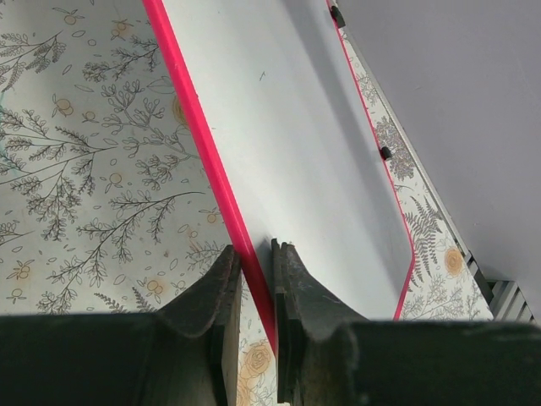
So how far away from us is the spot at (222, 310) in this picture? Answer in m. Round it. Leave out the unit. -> 0.08
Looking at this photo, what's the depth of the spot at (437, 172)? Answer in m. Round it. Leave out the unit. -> 0.54
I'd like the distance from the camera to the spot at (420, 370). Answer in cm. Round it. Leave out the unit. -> 3
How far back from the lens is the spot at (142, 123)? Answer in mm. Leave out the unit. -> 316
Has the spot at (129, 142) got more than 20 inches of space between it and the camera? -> no
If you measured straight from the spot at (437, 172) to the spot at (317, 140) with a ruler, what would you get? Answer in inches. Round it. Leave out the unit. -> 14
